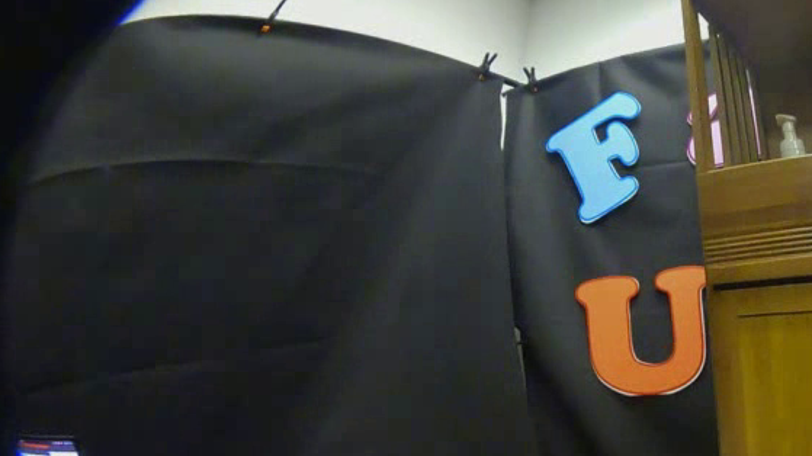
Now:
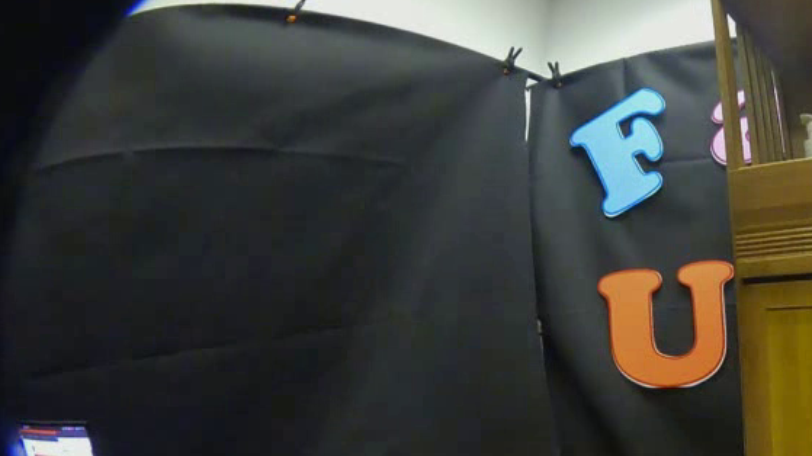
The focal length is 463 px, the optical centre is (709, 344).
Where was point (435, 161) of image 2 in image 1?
[409, 170]
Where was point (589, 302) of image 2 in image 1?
[566, 310]
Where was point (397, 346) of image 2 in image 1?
[374, 357]
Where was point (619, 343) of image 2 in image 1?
[598, 351]
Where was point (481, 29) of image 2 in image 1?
[458, 36]
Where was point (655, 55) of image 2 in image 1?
[631, 59]
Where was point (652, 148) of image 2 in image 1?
[628, 153]
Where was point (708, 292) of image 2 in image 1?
[686, 298]
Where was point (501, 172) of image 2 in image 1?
[477, 179]
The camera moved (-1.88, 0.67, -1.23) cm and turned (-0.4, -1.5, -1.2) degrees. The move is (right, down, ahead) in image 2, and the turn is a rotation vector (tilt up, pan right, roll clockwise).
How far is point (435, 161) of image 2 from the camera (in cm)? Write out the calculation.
In image 1: (409, 170)
Lens distortion: too large to triangulate
Estimated depth ≈ 78.1 cm
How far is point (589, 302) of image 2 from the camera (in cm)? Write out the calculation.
In image 1: (566, 310)
Lens distortion: small
With the camera's turn undone = (566, 310) rotated by (0.4, 1.5, 1.2) degrees = (580, 304)
Shift in x = 580 - 589 = -9 px, too small to triangulate
Estimated depth ≈ 101.4 cm
